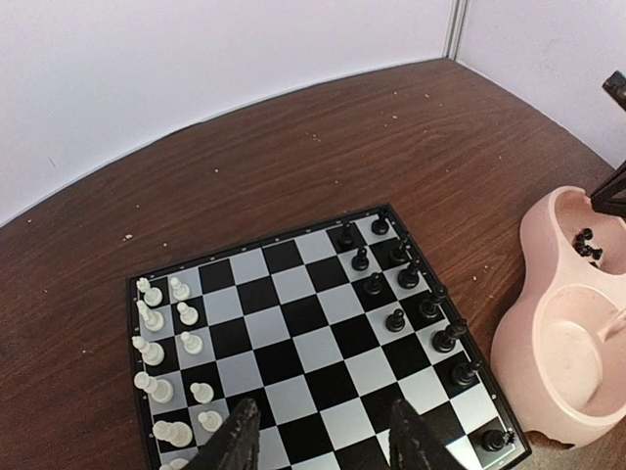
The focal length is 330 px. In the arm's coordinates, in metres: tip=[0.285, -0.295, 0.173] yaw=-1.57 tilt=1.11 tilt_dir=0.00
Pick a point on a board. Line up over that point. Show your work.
Board: at (298, 342)
Spot straight below the gripper: (325, 446)
Gap right in the picture: about -0.021 m
Gap up in the picture: about 0.082 m
Picture right, in the arm's axes = (cos(yaw), sin(yaw)) = (cos(-1.57), sin(-1.57)) = (0.001, -1.000)
Picture up, in the arm's axes = (-sin(yaw), cos(yaw)) = (1.000, 0.001)
Move = gap right * picture right + gap up * picture up = -0.021 * (0.001, -1.000) + 0.082 * (1.000, 0.001) = (0.082, 0.021) m
New position = tip + move = (0.285, -0.295) + (0.082, 0.021) = (0.367, -0.274) m
Distance to move = sqrt(0.082^2 + 0.021^2) = 0.085 m
Already lined up (within 0.02 m)? 0.085 >= 0.02, so no
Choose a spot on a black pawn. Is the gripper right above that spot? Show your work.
Black pawn: at (394, 322)
Spot straight below the gripper: (325, 446)
Gap right in the picture: about 0.055 m
Gap up in the picture: about 0.095 m
Picture right, in the arm's axes = (cos(yaw), sin(yaw)) = (cos(-1.57), sin(-1.57)) = (0.001, -1.000)
Picture up, in the arm's axes = (-sin(yaw), cos(yaw)) = (1.000, 0.001)
Move = gap right * picture right + gap up * picture up = 0.055 * (0.001, -1.000) + 0.095 * (1.000, 0.001) = (0.095, -0.055) m
New position = tip + move = (0.285, -0.295) + (0.095, -0.055) = (0.380, -0.350) m
Distance to move = sqrt(0.095^2 + (-0.055)^2) = 0.110 m
Lined up (within 0.02 m)? 0.110 >= 0.02, so no
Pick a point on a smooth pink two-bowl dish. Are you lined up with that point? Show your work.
Smooth pink two-bowl dish: at (559, 342)
Spot straight below the gripper: (325, 446)
Gap right in the picture: about 0.225 m
Gap up in the picture: about 0.069 m
Picture right, in the arm's axes = (cos(yaw), sin(yaw)) = (cos(-1.57), sin(-1.57)) = (0.001, -1.000)
Picture up, in the arm's axes = (-sin(yaw), cos(yaw)) = (1.000, 0.001)
Move = gap right * picture right + gap up * picture up = 0.225 * (0.001, -1.000) + 0.069 * (1.000, 0.001) = (0.069, -0.225) m
New position = tip + move = (0.285, -0.295) + (0.069, -0.225) = (0.354, -0.520) m
Distance to move = sqrt(0.069^2 + (-0.225)^2) = 0.235 m
Lined up (within 0.02 m)? 0.235 >= 0.02, so no
